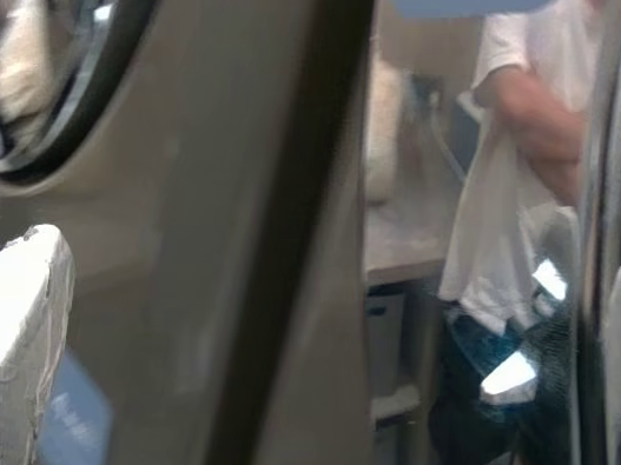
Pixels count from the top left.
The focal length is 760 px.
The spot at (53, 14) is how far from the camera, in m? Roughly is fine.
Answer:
0.44
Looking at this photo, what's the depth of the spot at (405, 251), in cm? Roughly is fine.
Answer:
21
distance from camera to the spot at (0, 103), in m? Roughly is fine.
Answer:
0.52
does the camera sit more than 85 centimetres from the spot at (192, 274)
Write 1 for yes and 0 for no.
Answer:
0
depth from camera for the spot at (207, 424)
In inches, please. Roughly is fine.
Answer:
15
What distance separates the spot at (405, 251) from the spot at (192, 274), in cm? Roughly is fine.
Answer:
16
